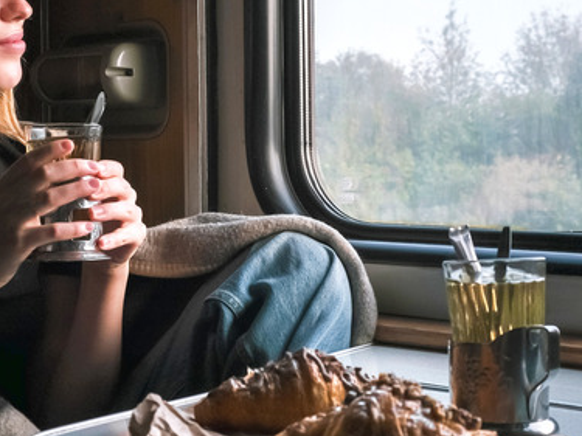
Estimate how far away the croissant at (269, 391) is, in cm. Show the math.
Endpoints: (203, 427), (347, 366)
Actual size ~ 15.9 cm
Size in pixels = sqrt((347 - 203)**2 + (427 - 366)**2) = 156 px
Focal length ~ 1150 px
Distance from the camera = focal length * actual size / size in pixels = 1150 * 15.9 / 156 = 117.2 cm
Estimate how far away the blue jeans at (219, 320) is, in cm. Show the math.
Endpoints: (113, 399), (353, 324)
Actual size ~ 37.6 cm
Size in pixels = sqrt((353 - 113)**2 + (399 - 324)**2) = 251 px
Distance from the camera = focal length * actual size / size in pixels = 1150 * 37.6 / 251 = 172.3 cm
